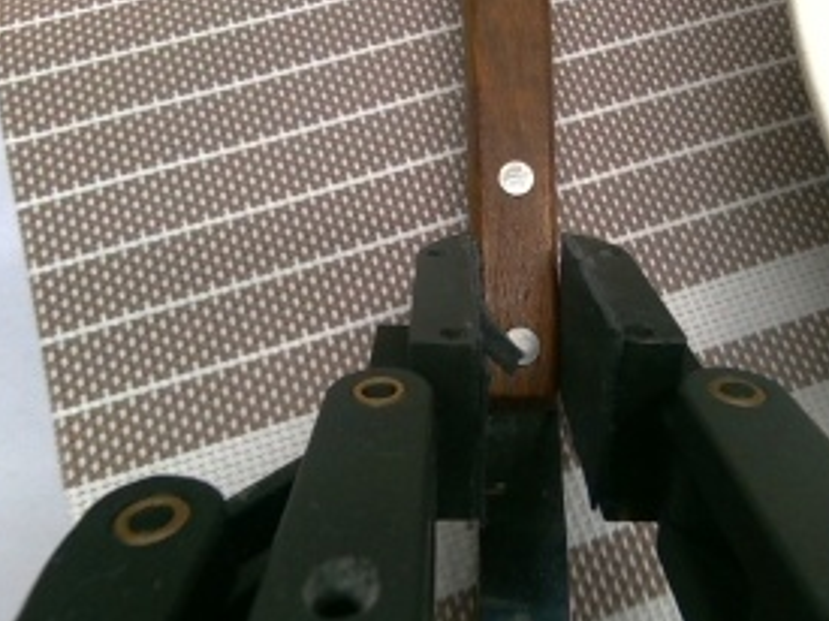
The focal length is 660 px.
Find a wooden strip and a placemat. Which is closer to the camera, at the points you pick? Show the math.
Wooden strip: pixel (526, 260), depth ≈ 9.7 cm
Placemat: pixel (233, 73), depth ≈ 12.5 cm
Comparison: 9.7 < 12.5
Answer: wooden strip
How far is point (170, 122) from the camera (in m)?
0.122
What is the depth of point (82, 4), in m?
0.129
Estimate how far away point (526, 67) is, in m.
0.103
